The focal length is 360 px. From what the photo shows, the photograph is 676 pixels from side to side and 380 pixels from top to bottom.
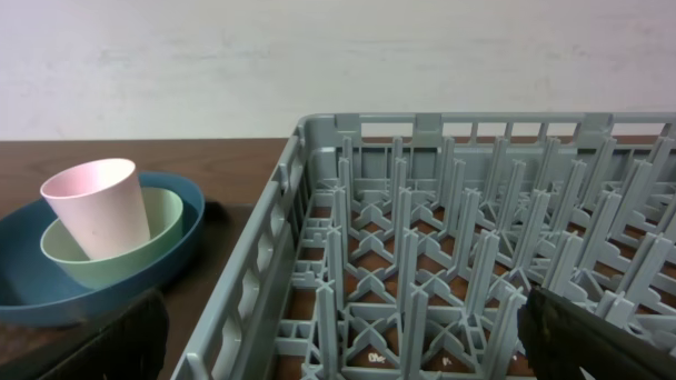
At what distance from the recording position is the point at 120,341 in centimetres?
7.6

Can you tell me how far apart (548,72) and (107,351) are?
60.9 cm

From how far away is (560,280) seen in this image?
0.250 metres

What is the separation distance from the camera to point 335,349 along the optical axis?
22.7 cm

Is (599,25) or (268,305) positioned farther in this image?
(599,25)

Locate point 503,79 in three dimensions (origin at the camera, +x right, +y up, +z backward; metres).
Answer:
(0.246, 0.165, -0.535)

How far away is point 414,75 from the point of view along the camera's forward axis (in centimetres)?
54.3

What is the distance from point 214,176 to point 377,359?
1.184 ft

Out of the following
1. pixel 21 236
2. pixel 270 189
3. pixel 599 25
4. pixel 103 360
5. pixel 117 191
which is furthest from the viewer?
pixel 599 25

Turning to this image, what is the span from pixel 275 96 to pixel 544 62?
1.332 ft

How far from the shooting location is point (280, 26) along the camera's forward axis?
0.526 m

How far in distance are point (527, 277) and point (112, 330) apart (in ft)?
1.045

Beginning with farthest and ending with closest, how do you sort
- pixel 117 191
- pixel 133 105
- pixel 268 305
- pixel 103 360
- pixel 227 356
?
1. pixel 133 105
2. pixel 117 191
3. pixel 268 305
4. pixel 227 356
5. pixel 103 360

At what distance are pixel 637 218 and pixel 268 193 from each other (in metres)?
0.363

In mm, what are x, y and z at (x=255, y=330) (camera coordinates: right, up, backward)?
(-52, -89, -227)

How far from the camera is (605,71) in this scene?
51.5 cm

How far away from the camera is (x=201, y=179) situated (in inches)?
19.95

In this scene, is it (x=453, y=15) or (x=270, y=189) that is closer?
(x=270, y=189)

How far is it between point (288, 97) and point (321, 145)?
183 millimetres

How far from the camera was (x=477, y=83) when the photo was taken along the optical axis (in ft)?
1.775

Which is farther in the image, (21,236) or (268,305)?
(21,236)

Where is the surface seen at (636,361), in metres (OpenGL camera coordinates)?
(0.050, -0.029, -0.060)

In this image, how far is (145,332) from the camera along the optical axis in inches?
3.33
